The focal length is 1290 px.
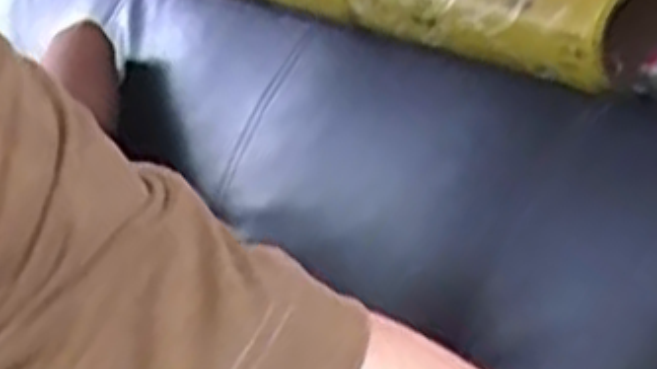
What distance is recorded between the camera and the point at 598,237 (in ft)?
3.149

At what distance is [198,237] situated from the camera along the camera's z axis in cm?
25.1

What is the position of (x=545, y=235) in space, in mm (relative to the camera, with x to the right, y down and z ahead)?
(172, 41, 1020)

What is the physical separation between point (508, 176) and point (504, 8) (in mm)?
138

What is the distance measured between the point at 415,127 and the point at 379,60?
0.091 m

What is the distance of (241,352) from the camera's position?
23.5cm

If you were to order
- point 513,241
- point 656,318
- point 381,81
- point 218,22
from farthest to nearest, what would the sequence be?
point 218,22 → point 381,81 → point 513,241 → point 656,318

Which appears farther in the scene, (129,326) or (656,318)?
(656,318)

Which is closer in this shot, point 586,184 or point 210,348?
point 210,348

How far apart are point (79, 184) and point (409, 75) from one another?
944 mm

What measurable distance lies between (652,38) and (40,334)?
75.8 cm

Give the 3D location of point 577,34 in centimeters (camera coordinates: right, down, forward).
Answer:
(18.2, -11.0, 94.1)

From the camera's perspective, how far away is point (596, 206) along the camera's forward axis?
3.170ft

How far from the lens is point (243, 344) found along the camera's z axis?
0.237 meters

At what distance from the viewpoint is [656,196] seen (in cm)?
91.1

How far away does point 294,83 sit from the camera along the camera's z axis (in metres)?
1.301

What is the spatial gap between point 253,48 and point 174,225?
115.6 cm

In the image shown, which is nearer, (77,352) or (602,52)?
(77,352)

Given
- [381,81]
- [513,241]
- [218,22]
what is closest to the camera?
[513,241]

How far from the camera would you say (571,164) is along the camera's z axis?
1003 millimetres

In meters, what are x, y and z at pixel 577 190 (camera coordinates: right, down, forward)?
(0.193, 0.005, 0.995)

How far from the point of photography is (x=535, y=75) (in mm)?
1030

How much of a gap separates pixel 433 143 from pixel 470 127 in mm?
52
